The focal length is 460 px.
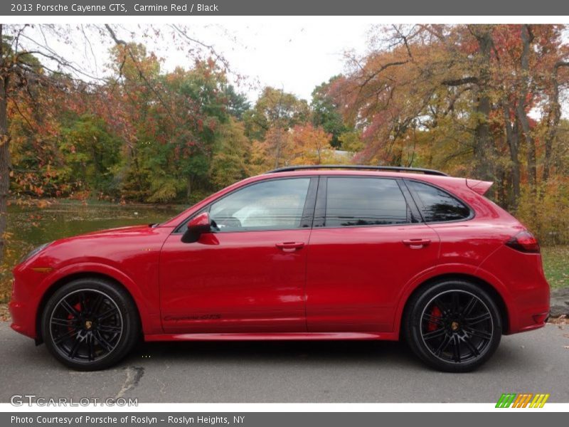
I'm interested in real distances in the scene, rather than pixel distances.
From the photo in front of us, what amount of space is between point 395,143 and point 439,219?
18.3m

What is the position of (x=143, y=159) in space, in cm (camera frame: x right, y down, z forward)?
(-1588, -604, 5131)

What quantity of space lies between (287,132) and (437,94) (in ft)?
89.4

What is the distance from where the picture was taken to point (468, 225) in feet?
12.8

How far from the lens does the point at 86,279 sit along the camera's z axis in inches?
153

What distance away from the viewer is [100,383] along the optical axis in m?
3.59

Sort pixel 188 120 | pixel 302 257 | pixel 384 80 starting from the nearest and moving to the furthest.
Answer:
pixel 302 257
pixel 188 120
pixel 384 80

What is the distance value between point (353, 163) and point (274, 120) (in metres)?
29.4

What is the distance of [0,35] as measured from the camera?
7.49 meters

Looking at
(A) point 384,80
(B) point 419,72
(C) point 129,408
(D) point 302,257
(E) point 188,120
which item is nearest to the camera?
(C) point 129,408

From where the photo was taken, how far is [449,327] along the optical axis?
3.84 metres

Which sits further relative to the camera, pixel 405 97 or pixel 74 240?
pixel 405 97

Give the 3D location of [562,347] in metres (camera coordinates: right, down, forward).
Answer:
(2.73, 1.32, 4.48)

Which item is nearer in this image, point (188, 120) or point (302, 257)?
point (302, 257)

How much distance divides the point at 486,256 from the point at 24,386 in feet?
12.6

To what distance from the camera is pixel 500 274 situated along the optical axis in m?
3.79

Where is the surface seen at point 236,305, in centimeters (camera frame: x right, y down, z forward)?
(-40, 77, 382)

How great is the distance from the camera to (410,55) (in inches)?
779

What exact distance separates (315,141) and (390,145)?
55.7 feet

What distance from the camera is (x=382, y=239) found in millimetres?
3844

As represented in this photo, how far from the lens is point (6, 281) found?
8.03 meters

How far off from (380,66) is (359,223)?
60.5 feet

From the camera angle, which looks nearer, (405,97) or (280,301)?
(280,301)
